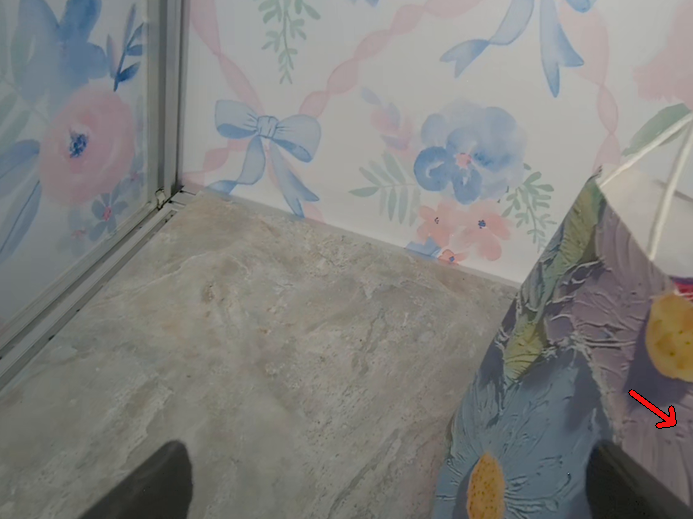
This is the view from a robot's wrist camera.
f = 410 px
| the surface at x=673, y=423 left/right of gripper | Right |
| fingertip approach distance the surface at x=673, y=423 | 2.6 cm |
